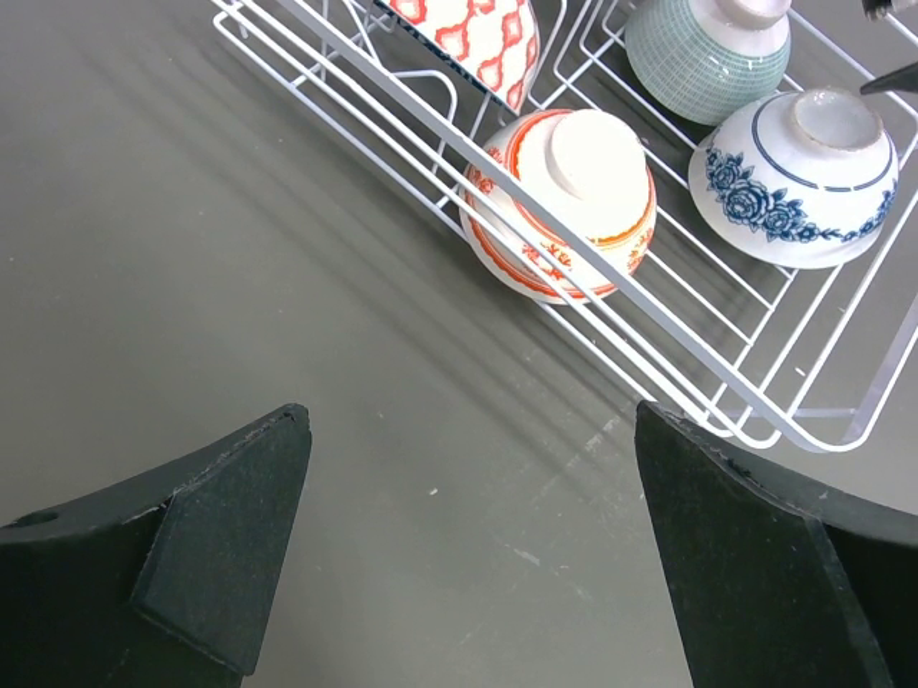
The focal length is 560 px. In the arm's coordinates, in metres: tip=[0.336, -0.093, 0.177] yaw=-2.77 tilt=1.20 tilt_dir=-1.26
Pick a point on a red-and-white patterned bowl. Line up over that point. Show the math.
Red-and-white patterned bowl: at (485, 36)
Where the gripper would land: (424, 474)
Error right in the image ~ 0.014 m
Error up in the image ~ 0.184 m
Image right, in the arm's axes = (cos(yaw), sin(yaw)) = (cos(-2.77), sin(-2.77)) = (-0.932, -0.363)
Image up, in the arm's axes = (-sin(yaw), cos(yaw)) = (0.363, -0.932)
Move = error right * image right + error up * image up = 0.014 * (-0.932, -0.363) + 0.184 * (0.363, -0.932) = (0.054, -0.177) m
New position = tip + move = (0.336, -0.093) + (0.054, -0.177) = (0.390, -0.270) m
Distance to move = sqrt(0.054**2 + (-0.177)**2) = 0.185 m
Lined up to begin with (within 0.02 m)? 0.185 >= 0.02, so no
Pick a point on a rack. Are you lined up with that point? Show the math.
Rack: at (722, 311)
Where the gripper would land: (424, 474)
Error right in the image ~ 0.190 m
Error up in the image ~ 0.106 m
Image right, in the arm's axes = (cos(yaw), sin(yaw)) = (cos(-2.77), sin(-2.77)) = (-0.932, -0.363)
Image up, in the arm's axes = (-sin(yaw), cos(yaw)) = (0.363, -0.932)
Move = error right * image right + error up * image up = 0.190 * (-0.932, -0.363) + 0.106 * (0.363, -0.932) = (-0.139, -0.168) m
New position = tip + move = (0.336, -0.093) + (-0.139, -0.168) = (0.197, -0.261) m
Distance to move = sqrt((-0.139)**2 + (-0.168)**2) = 0.218 m
Lined up (within 0.02 m)? 0.218 >= 0.02, so no
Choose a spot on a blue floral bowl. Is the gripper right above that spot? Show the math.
Blue floral bowl: at (795, 179)
Where the gripper would land: (424, 474)
Error right in the image ~ 0.192 m
Error up in the image ~ 0.153 m
Image right, in the arm's axes = (cos(yaw), sin(yaw)) = (cos(-2.77), sin(-2.77)) = (-0.932, -0.363)
Image up, in the arm's axes = (-sin(yaw), cos(yaw)) = (0.363, -0.932)
Move = error right * image right + error up * image up = 0.192 * (-0.932, -0.363) + 0.153 * (0.363, -0.932) = (-0.123, -0.212) m
New position = tip + move = (0.336, -0.093) + (-0.123, -0.212) = (0.213, -0.305) m
Distance to move = sqrt((-0.123)**2 + (-0.212)**2) = 0.245 m
Lined up (within 0.02 m)? 0.245 >= 0.02, so no
